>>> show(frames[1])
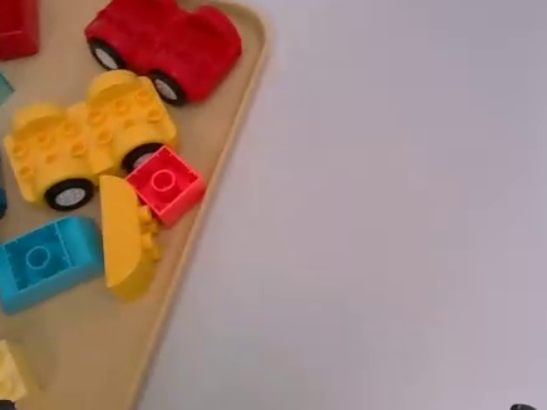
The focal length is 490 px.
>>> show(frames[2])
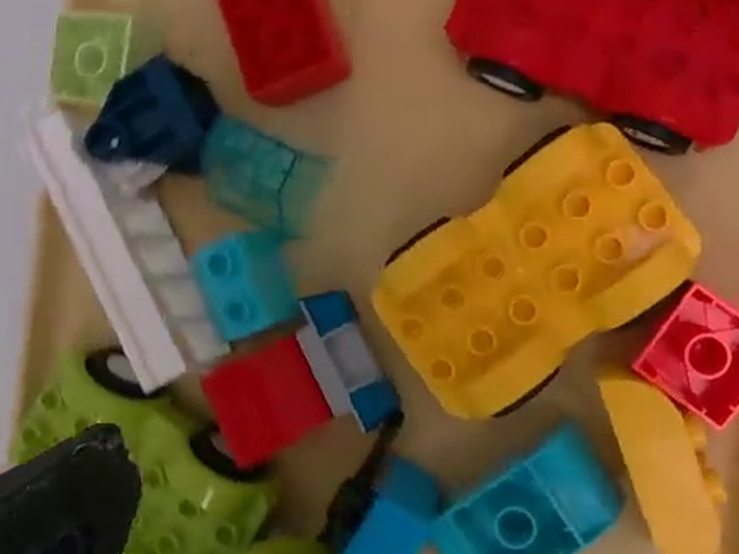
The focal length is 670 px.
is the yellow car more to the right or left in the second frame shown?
right

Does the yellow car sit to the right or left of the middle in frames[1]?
left

